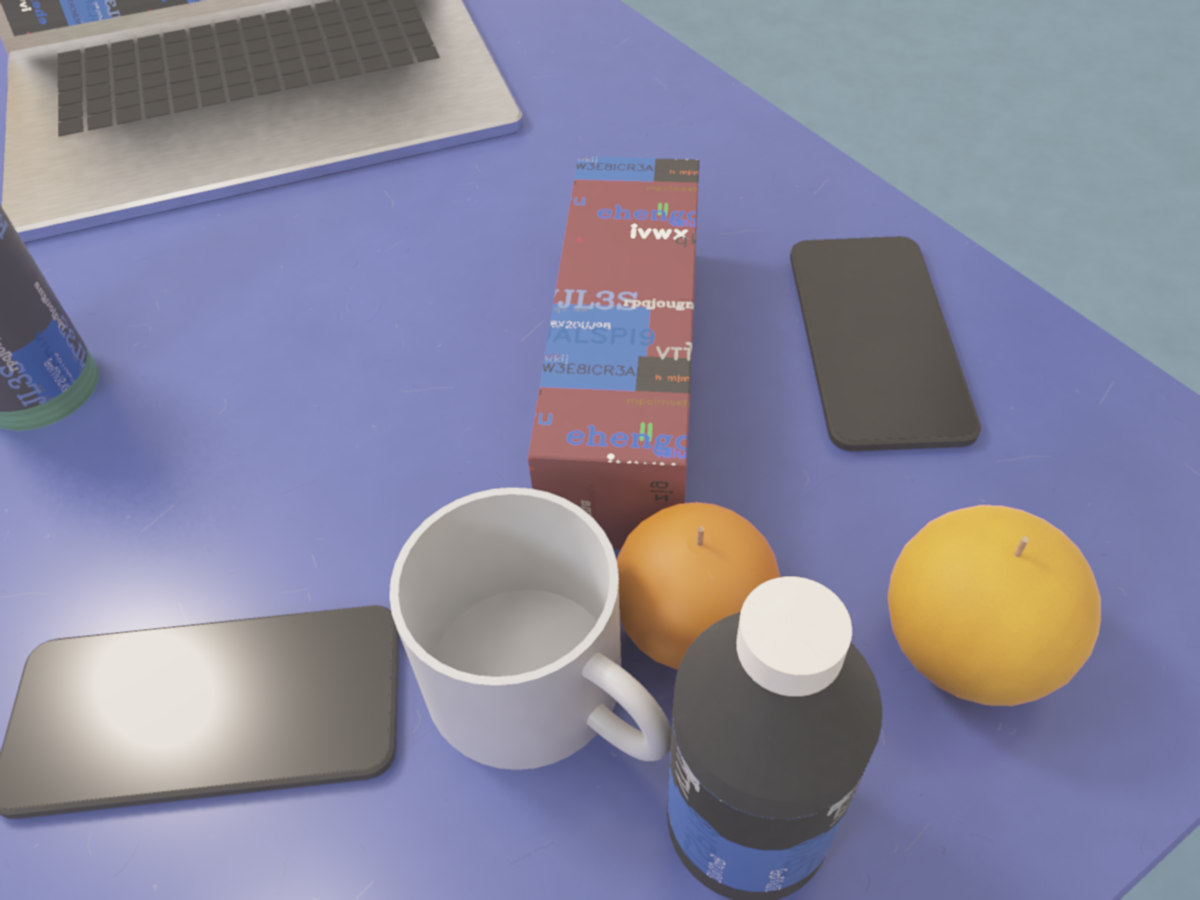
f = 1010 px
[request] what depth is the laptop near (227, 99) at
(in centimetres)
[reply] About 70 cm.
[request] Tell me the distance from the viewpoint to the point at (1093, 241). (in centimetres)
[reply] About 156 cm.
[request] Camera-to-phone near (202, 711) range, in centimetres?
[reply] About 42 cm.
